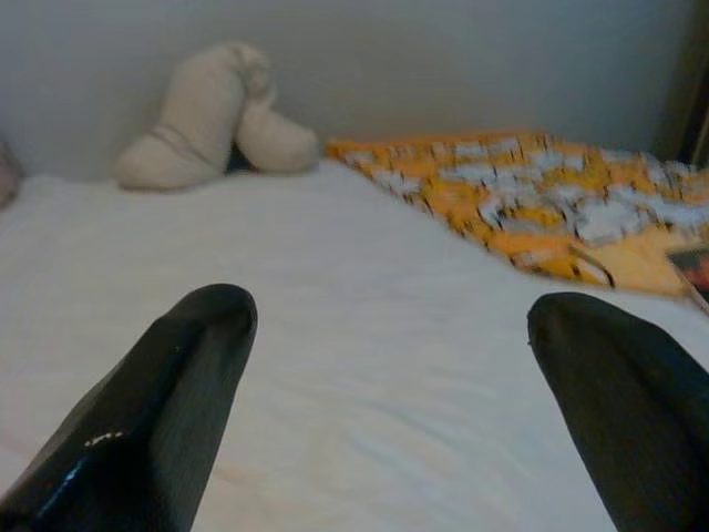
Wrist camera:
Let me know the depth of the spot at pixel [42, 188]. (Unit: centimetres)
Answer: About 98.1 cm
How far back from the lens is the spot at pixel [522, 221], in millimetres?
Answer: About 787 mm
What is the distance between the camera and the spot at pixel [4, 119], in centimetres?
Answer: About 97.6 cm
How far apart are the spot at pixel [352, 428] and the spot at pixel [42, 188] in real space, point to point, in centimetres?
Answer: About 96.6 cm
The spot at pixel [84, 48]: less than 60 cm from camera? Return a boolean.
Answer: False
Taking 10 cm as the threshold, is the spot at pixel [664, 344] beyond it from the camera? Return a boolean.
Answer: False
